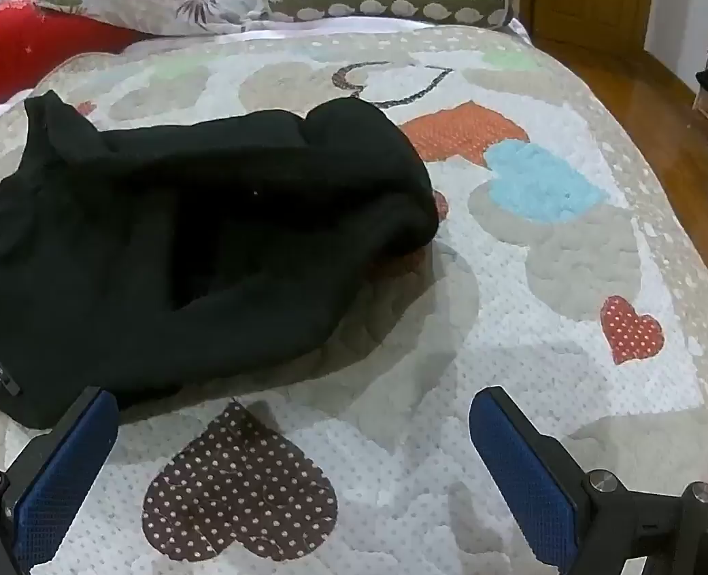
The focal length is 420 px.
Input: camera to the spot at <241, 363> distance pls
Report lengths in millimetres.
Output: The estimated depth of the spot at <241, 363> from the camera is 172 mm.
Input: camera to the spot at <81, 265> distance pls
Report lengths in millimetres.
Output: The estimated depth of the spot at <81, 265> from the camera is 224 mm.
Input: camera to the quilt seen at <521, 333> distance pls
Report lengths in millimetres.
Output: The estimated depth of the quilt seen at <521, 333> from the camera is 201 mm.
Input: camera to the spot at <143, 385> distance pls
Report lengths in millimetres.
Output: The estimated depth of the spot at <143, 385> from the camera is 167 mm.
